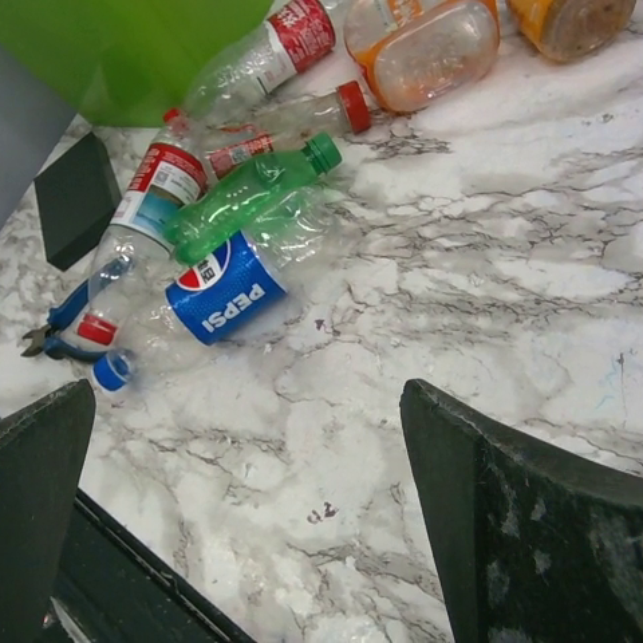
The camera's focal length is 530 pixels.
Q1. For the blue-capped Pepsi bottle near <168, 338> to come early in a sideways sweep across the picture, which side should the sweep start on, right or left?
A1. left

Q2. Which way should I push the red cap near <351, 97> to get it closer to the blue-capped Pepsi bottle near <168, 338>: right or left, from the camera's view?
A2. left

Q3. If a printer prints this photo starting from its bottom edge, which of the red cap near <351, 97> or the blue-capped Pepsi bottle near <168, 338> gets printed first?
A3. the blue-capped Pepsi bottle

